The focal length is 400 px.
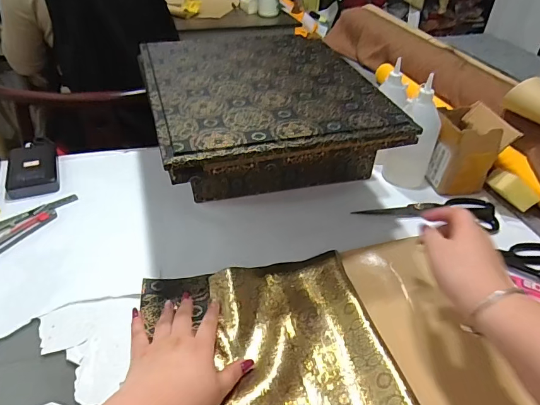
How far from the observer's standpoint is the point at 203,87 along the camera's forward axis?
56.8 centimetres

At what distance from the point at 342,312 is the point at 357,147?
219mm

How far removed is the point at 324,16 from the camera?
78.61 inches

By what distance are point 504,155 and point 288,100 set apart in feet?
1.472

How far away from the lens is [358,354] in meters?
0.458

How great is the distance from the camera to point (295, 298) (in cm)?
52.4

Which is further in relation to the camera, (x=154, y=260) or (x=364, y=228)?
(x=364, y=228)

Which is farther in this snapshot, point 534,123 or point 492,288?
point 534,123

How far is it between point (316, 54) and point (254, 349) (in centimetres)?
50.3

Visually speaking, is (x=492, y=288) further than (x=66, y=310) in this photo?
No

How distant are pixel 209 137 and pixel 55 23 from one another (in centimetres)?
76.9

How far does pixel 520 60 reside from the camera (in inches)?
50.46

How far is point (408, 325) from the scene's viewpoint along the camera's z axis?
50.9 cm

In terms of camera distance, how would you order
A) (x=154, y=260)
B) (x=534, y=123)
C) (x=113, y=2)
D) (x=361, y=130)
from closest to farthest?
(x=361, y=130) < (x=154, y=260) < (x=534, y=123) < (x=113, y=2)

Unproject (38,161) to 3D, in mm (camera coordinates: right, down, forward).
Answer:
(-415, -74, 700)

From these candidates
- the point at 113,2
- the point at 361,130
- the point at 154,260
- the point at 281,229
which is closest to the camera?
the point at 361,130

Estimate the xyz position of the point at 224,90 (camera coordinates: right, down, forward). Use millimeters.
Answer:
(-64, -159, 562)

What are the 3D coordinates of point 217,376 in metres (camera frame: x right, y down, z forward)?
(-0.053, 0.174, 0.395)

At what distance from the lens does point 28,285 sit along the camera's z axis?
0.521m

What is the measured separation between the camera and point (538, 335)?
0.332 m

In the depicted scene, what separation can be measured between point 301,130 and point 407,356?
298 millimetres

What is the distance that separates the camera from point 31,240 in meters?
0.582

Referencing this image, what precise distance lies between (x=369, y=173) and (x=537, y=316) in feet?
1.411
